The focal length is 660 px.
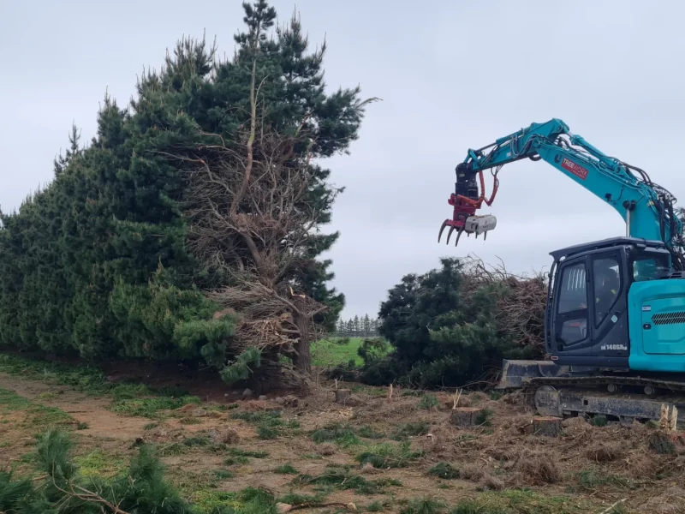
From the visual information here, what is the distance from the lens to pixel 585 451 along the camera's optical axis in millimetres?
7883

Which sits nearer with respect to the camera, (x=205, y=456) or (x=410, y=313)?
(x=205, y=456)

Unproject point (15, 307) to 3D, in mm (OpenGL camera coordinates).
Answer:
(-12906, -2013, -26172)

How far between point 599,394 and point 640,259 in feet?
7.35

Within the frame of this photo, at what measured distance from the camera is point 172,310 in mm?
15789

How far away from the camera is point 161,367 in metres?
19.1

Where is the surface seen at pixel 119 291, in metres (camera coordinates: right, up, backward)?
(-5.67, -0.88, -16.83)

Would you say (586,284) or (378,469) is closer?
(378,469)

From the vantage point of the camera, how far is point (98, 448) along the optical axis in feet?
30.2

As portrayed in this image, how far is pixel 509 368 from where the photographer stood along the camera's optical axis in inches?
510

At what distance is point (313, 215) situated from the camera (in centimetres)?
1923

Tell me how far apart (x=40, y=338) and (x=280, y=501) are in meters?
18.9

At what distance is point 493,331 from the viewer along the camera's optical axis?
50.5 ft

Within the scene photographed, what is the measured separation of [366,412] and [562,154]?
6111mm

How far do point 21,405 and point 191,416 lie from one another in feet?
13.5

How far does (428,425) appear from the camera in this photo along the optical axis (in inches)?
418

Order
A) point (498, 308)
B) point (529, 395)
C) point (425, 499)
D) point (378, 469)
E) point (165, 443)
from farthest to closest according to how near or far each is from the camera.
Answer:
point (498, 308) → point (529, 395) → point (165, 443) → point (378, 469) → point (425, 499)

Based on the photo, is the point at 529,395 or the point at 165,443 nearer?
the point at 165,443

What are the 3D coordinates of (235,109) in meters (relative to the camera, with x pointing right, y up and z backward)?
(-3.06, 4.21, -18.88)

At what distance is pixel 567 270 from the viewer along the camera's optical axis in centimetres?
1102

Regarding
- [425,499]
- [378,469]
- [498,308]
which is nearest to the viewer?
[425,499]

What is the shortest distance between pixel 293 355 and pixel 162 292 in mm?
3511

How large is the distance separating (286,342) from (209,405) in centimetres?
228
